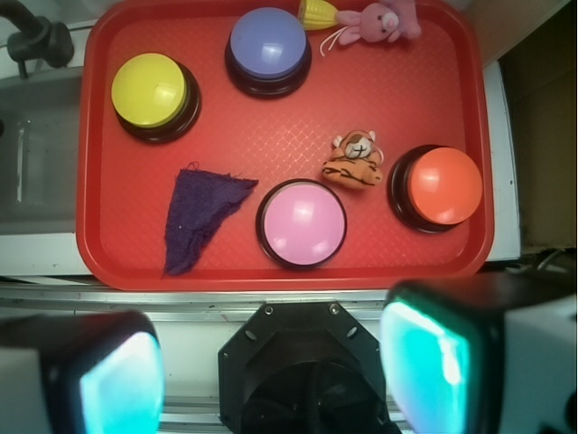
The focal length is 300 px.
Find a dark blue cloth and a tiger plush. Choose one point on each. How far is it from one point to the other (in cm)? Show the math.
Dark blue cloth: pixel (199, 218), depth ≈ 26.9 cm
Tiger plush: pixel (354, 161), depth ≈ 27.0 cm
Offset in the image plane ≈ 15.0 cm
Depth offset = 27.0 − 26.9 = 0.1 cm
Straight-line distance = √(offset in the image plane² + depth offset²) = √(15.0² + 0.1²) = 15.0 cm
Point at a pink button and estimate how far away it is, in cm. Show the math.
Pixel: (302, 223)
Edges: (256, 224), (346, 224)
Size in pixels = 346 − 256 = 90 px
Actual size ≈ 7.9 cm
Distance = focal length × actual size / size in pixels = 300 × 7.9 / 90 = 26.3 cm
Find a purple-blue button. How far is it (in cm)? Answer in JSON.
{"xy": [268, 43], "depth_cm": 26.9}
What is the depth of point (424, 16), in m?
0.304
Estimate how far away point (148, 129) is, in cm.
27.3
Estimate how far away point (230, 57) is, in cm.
28.0
